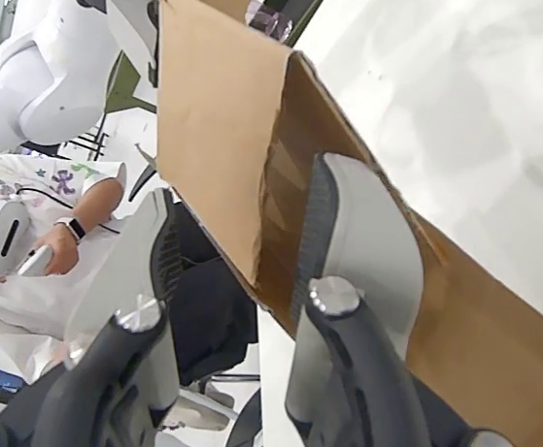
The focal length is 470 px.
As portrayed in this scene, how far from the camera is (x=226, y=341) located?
90.7cm

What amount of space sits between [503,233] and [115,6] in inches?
9.31

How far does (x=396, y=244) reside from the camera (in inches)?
3.78

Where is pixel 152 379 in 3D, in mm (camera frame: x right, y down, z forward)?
(-21, 27, 82)

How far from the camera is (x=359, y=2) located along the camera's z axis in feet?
1.580

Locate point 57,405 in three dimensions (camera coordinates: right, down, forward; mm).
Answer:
(-33, 28, 70)

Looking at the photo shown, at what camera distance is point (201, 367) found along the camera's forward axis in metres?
0.927

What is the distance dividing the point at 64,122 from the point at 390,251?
0.470 metres

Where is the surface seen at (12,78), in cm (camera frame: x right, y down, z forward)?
(-27.0, -15.2, 45.2)

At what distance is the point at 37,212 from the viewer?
0.894 metres

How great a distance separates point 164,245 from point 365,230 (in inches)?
1.73

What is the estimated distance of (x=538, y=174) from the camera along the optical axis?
0.255m

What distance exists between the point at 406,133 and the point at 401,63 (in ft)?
0.236

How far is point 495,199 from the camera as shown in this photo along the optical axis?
278mm

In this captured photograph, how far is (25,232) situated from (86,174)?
0.608 feet

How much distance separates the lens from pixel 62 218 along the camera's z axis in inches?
35.60

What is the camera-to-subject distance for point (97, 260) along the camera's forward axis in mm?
915
